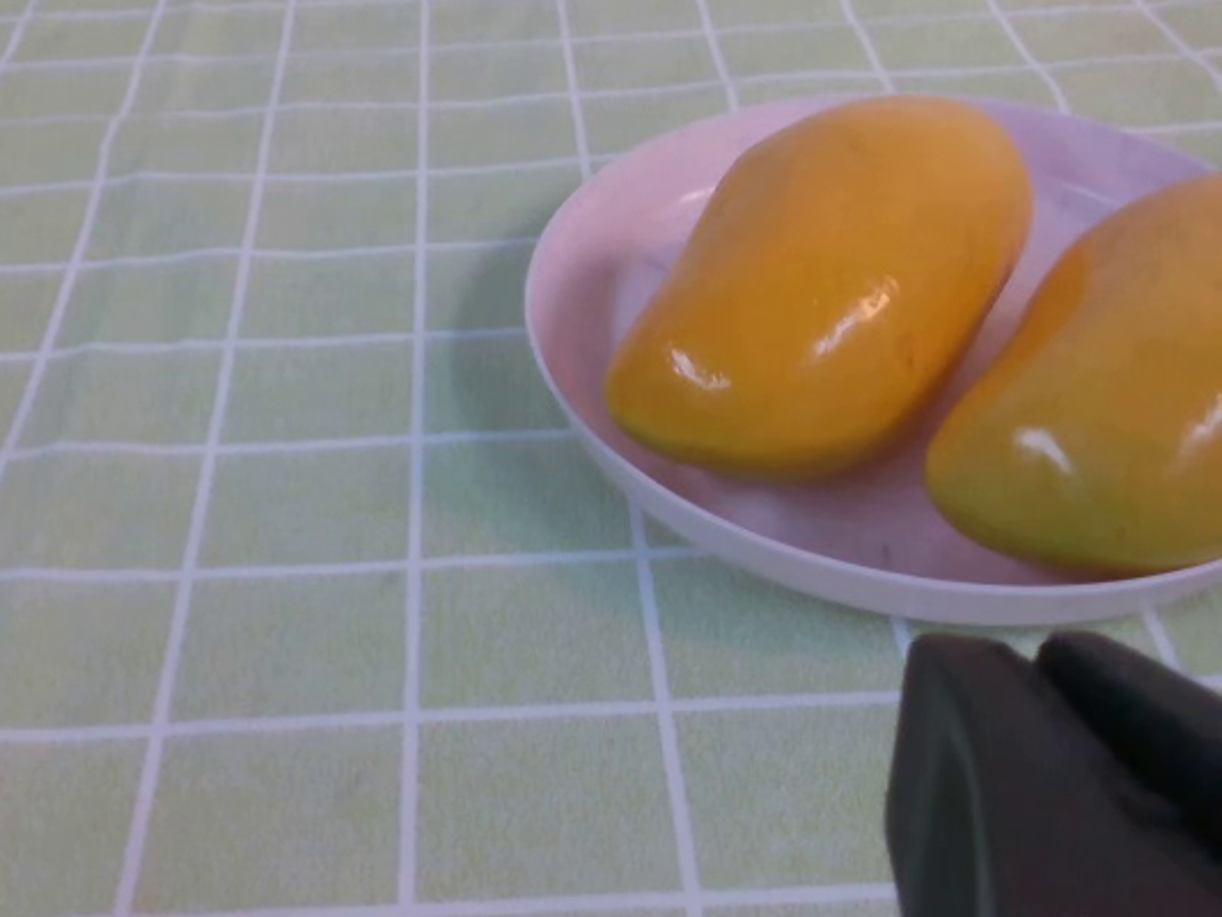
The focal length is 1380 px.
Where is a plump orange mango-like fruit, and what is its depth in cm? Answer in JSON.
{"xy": [847, 260], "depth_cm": 28.0}
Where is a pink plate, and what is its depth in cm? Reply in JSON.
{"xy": [863, 542], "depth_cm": 29.1}
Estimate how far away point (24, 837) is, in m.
0.252
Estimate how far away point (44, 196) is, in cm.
41.6
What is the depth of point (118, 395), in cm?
34.5
